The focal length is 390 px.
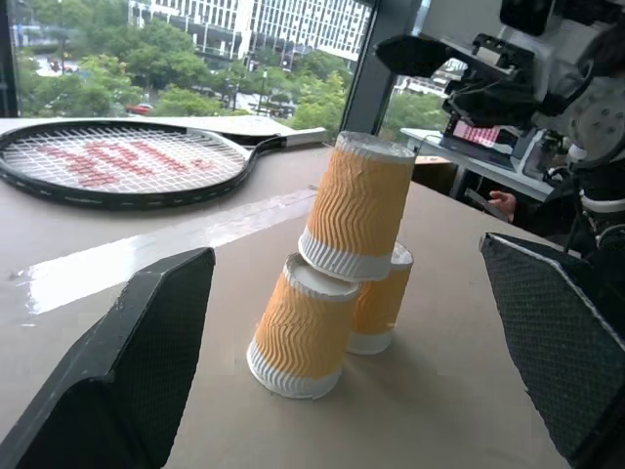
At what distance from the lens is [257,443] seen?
22.4 cm

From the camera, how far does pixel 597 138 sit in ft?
1.15

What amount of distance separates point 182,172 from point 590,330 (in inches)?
19.55

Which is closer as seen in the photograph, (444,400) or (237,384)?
(237,384)

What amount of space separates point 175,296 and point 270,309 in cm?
18.9

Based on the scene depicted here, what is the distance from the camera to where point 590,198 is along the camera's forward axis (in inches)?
15.24

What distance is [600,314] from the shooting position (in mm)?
63

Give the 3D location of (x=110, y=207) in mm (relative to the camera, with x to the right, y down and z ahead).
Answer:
(-211, -29, 401)

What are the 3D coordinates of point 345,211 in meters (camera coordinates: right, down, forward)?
(0.019, -0.015, 0.233)

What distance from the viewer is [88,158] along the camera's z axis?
0.46m

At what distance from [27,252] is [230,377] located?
0.656 ft

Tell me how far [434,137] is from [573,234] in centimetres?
74.1

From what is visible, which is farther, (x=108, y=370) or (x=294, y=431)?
(x=294, y=431)

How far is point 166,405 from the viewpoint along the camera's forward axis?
70 millimetres

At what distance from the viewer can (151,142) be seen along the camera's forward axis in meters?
0.56

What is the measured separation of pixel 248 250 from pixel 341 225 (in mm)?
195

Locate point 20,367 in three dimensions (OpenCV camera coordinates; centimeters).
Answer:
(-17.1, 7.8, 22.4)

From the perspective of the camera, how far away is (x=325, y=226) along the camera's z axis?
24.0 centimetres

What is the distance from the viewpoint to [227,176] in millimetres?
543

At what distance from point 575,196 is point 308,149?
1.668ft

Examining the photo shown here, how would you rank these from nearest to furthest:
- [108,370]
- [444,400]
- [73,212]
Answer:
[108,370] < [444,400] < [73,212]

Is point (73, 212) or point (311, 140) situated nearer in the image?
point (73, 212)

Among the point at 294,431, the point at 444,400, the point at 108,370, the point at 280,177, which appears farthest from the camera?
the point at 280,177
